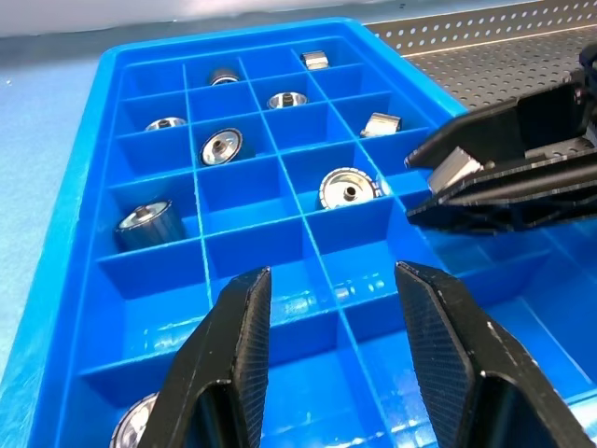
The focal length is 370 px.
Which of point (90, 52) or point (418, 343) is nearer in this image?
point (418, 343)

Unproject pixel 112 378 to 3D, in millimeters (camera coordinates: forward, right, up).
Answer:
(137, -70, -57)

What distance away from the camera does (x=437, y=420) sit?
7.7 cm

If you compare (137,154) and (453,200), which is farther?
(137,154)

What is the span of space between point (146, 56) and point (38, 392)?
0.976 ft

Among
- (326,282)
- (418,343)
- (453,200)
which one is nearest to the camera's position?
(418,343)

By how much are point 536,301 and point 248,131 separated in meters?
0.20

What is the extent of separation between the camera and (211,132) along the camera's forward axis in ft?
0.84

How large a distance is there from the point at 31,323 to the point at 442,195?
15.7 cm

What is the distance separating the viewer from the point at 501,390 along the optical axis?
6.2 centimetres

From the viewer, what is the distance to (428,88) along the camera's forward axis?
0.24m

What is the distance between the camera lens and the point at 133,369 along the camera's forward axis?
138 millimetres

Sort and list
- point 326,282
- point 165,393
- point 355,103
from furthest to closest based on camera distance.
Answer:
point 355,103 → point 326,282 → point 165,393

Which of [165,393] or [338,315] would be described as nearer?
[165,393]

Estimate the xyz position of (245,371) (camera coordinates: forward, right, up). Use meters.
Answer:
(0.069, -0.010, -0.027)

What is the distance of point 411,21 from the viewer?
1.519ft

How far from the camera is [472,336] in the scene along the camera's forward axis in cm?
6.9

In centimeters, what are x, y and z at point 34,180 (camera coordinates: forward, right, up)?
(29.0, -21.0, 3.7)

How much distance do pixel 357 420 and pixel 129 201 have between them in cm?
16.6

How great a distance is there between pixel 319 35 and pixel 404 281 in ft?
1.02

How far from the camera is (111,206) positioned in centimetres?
20.1

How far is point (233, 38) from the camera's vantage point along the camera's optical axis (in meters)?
0.33

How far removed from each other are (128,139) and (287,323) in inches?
6.84
